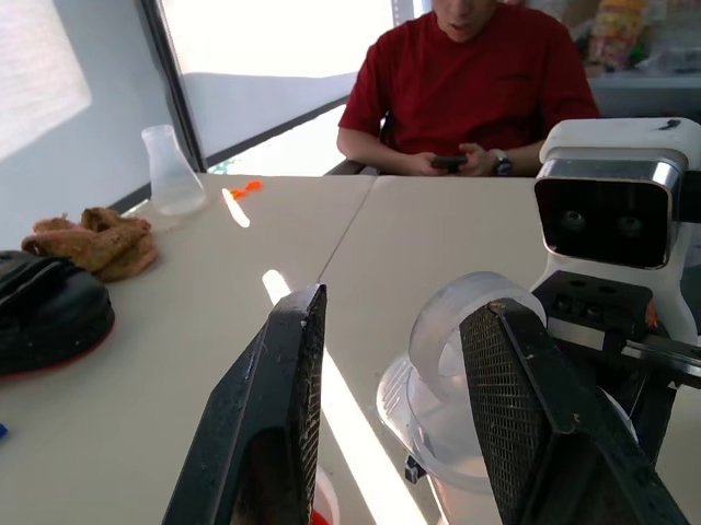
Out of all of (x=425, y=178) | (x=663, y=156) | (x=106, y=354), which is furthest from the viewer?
(x=425, y=178)

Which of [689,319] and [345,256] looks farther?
[345,256]

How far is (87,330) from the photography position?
43.7 cm

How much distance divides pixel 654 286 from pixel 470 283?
0.100 meters

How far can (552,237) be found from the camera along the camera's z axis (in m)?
0.164

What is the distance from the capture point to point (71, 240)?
1.677ft

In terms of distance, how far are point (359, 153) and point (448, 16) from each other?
37.3 centimetres

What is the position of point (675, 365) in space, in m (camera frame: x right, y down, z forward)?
(0.104, 0.032, 0.137)

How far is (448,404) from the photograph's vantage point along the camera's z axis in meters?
0.117

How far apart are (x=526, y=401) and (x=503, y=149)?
41.99 inches

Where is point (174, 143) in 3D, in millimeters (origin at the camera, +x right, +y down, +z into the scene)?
(-275, -193, 686)

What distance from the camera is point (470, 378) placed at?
99 mm

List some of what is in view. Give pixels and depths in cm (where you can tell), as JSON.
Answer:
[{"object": "red shirt", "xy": [470, 77], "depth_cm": 98.8}, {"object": "plunger ring", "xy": [434, 326]}]

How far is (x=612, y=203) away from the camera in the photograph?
0.461 ft

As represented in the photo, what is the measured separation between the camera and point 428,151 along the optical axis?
1.073 m

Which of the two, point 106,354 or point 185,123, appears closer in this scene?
point 106,354

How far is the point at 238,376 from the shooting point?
6.9cm

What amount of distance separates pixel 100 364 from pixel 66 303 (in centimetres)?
7.1
